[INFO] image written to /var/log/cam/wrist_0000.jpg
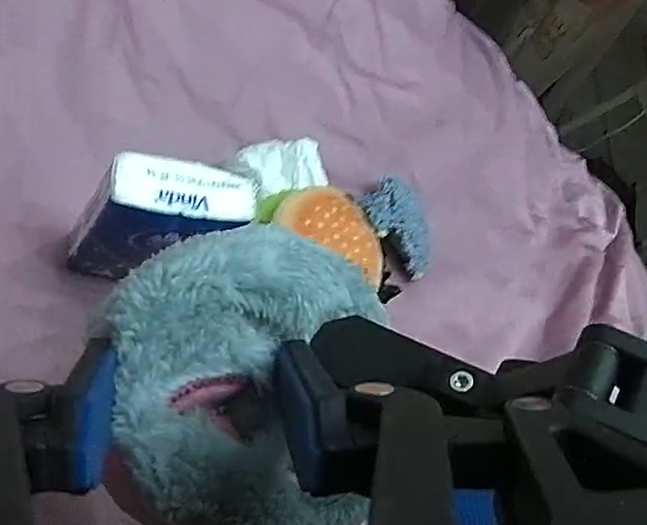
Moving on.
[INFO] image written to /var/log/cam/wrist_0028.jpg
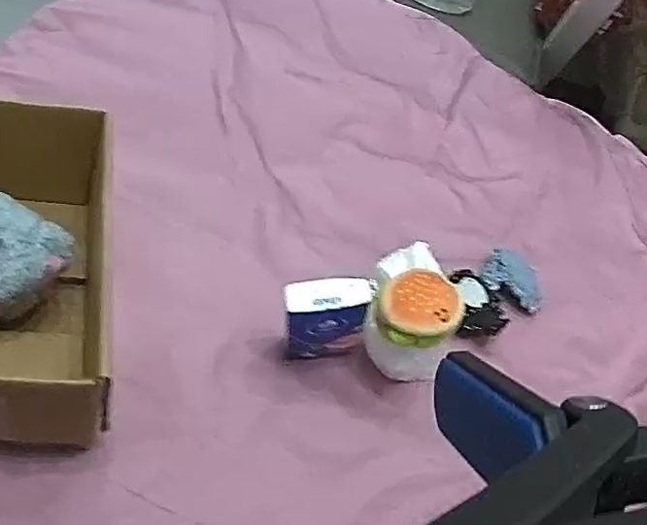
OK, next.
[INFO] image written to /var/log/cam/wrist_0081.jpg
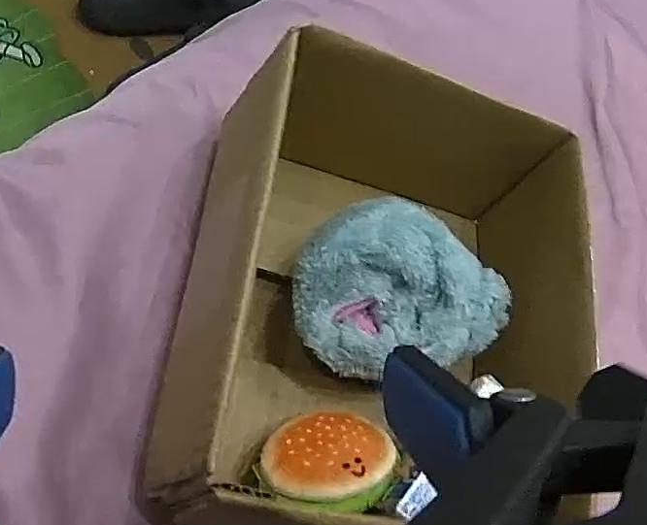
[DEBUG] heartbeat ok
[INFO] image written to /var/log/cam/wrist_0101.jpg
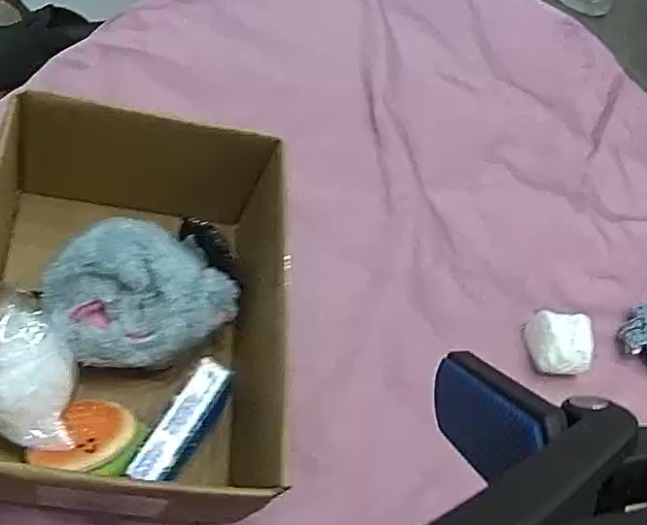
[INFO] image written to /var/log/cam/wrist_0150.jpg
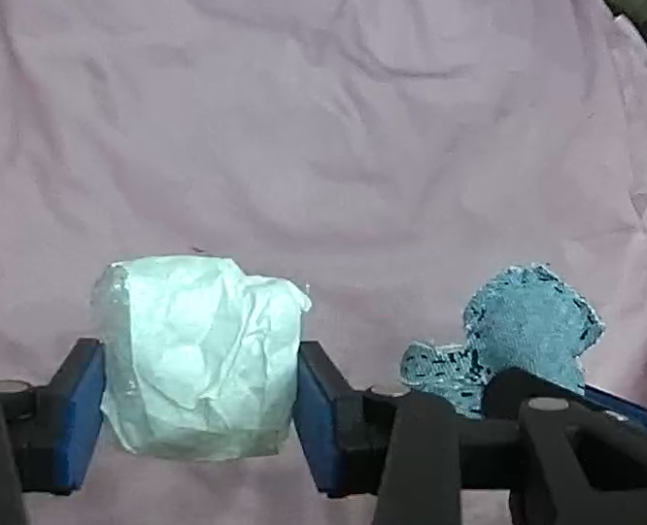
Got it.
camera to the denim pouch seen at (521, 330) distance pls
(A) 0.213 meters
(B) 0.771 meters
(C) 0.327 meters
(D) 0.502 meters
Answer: A
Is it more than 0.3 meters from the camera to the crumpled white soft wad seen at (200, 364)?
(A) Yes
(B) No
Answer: B
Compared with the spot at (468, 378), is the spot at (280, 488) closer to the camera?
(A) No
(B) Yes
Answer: A
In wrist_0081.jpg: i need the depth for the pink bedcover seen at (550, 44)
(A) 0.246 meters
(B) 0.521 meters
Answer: B
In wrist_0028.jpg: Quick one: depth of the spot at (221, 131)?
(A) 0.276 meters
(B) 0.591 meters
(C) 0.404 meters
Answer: B
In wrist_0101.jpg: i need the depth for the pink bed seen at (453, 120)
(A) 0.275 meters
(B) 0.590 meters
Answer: B
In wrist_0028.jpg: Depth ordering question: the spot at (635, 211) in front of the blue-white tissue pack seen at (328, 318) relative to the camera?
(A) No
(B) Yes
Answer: A
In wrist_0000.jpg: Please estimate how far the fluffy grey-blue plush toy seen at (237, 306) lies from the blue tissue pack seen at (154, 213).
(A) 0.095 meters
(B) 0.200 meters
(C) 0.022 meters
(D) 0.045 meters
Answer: A
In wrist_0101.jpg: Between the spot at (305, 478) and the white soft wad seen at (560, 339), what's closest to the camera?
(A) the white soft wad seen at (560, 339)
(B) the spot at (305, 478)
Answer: B
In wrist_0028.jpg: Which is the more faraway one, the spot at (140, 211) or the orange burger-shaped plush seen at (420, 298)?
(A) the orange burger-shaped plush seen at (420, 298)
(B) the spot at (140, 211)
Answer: B
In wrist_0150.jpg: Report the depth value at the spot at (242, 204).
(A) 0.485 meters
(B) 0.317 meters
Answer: B
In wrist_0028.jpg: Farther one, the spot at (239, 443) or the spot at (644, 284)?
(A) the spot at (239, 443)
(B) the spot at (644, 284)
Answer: B
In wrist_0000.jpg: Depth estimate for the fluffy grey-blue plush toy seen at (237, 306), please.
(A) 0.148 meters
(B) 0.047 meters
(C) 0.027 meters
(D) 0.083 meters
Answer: A
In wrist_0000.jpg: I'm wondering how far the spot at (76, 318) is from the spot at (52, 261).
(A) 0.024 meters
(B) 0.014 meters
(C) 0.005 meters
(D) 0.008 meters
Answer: A
